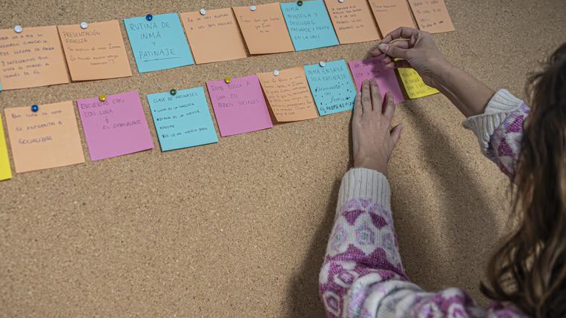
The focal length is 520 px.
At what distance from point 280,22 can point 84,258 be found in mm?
526

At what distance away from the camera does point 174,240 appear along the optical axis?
77 cm

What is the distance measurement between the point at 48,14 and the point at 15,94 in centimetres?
14

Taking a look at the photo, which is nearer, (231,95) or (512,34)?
(231,95)

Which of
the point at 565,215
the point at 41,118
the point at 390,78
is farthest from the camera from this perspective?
the point at 390,78

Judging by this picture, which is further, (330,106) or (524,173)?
(330,106)

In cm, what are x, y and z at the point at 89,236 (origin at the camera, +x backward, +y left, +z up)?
(-72, 27, -11)

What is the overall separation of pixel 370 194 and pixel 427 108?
30 centimetres

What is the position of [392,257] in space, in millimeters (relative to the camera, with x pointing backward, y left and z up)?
(-740, -147, -135)

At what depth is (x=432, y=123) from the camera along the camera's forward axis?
1.04 m

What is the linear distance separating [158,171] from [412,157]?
0.48 m

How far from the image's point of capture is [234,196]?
32.6 inches

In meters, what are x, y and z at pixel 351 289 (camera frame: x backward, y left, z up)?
(-0.66, -0.08, -0.16)

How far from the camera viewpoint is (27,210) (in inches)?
27.0

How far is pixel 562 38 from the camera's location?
1.28 meters

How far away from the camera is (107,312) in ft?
2.32

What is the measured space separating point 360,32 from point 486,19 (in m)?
0.33

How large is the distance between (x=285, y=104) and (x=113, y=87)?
11.6 inches

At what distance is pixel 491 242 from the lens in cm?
106

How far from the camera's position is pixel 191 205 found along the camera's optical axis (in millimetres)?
792

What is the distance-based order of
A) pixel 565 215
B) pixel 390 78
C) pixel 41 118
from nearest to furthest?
pixel 565 215
pixel 41 118
pixel 390 78

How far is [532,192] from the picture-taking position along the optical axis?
1.94ft

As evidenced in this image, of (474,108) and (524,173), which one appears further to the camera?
(474,108)
